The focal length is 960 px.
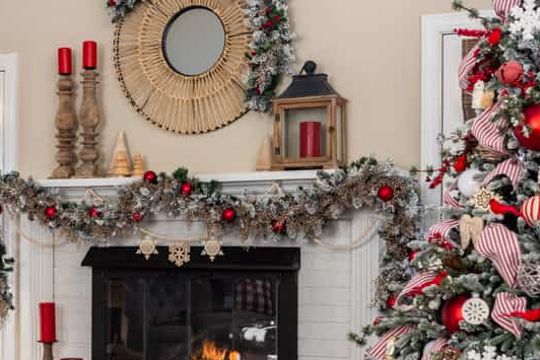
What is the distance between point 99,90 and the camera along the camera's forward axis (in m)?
4.88

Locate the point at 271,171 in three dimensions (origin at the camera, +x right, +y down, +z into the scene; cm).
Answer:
(0, -4, 439)

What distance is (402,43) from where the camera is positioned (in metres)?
4.39

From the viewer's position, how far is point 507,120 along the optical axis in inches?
126

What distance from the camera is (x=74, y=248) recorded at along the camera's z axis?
4794 millimetres

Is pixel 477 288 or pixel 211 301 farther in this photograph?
pixel 211 301

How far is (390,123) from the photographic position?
14.4ft

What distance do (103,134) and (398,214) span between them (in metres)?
1.61

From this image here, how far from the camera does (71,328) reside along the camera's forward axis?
15.6 ft

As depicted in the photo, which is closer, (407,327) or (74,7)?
(407,327)

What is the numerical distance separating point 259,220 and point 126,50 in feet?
3.86

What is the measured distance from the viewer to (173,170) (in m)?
4.71

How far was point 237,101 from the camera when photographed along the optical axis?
4.60 metres

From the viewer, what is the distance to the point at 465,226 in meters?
3.18

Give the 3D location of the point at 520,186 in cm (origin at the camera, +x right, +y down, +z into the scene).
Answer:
(80, 2, 319)

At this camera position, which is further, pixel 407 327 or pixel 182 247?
pixel 182 247

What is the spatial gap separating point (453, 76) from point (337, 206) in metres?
0.75

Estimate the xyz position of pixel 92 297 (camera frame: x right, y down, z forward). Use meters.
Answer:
(-0.88, 0.58, 4.70)

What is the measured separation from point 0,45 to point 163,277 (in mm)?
1572

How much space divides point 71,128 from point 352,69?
1.42 m

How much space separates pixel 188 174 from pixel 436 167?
3.75 feet
